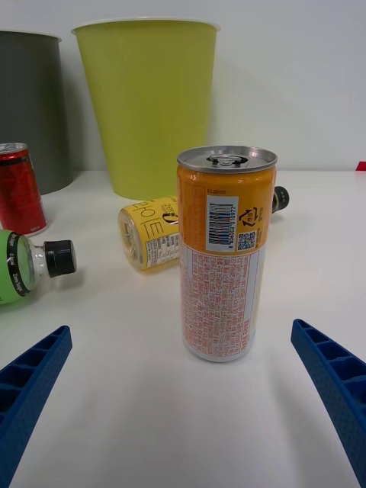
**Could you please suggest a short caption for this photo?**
Drinks and bins on a white surface

**Set the gripper width for the orange can seen at column 223, row 252: how wide is it (m)?**
about 0.048 metres

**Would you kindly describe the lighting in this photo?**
The scene is evenly and fairly brightly lit, with soft reflections on the white surface.

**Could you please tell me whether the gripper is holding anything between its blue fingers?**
No, the blue fingers are open and not gripping anything.

**How long does the orange can seen at column 223, row 252 measure from end to end (m)?**
about 0.138 metres

